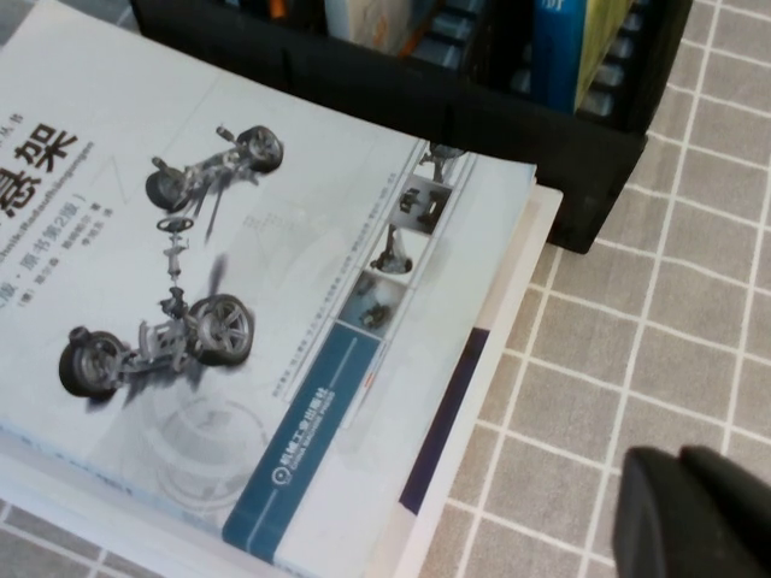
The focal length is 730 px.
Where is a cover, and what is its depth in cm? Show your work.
Location: (247, 271)
Edges: (135, 496), (276, 92)
Size in the image = √((276 - 135)² + (496 - 92)²) = 428 px
Real size ≈ 19.6 cm
Depth = focal length × real size / size in the image = 730 × 19.6 / 428 = 33.4 cm
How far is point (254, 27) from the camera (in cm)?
34.0
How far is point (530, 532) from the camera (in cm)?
32.6
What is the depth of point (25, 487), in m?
0.282
